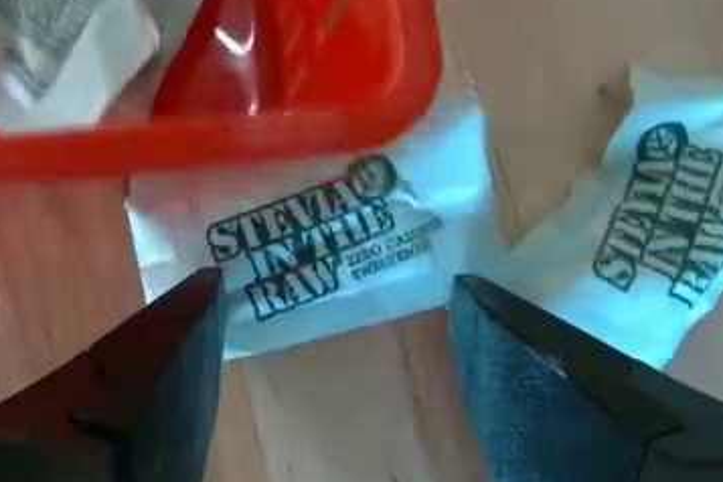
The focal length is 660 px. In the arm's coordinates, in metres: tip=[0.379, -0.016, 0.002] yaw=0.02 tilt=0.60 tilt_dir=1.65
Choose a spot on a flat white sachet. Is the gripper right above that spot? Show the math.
Flat white sachet: at (314, 231)
Spot straight below the gripper: (349, 309)
Error right in the picture ≈ -0.005 m
Error up in the picture ≈ 0.012 m
Picture right, in the arm's axes = (cos(yaw), sin(yaw)) = (cos(0.02), sin(0.02)) = (1.000, 0.020)
Picture up, in the arm's axes = (-sin(yaw), cos(yaw)) = (-0.020, 1.000)
Move = error right × picture right + error up × picture up = -0.005 × (1.000, 0.020) + 0.012 × (-0.020, 1.000) = (-0.005, 0.012) m
Target = tip + move = (0.379, -0.016) + (-0.005, 0.012) = (0.374, -0.004) m
Length of the move = √((-0.005)² + 0.012²) = 0.013 m
Lined up (within 0.02 m)? 0.013 < 0.02, so yes
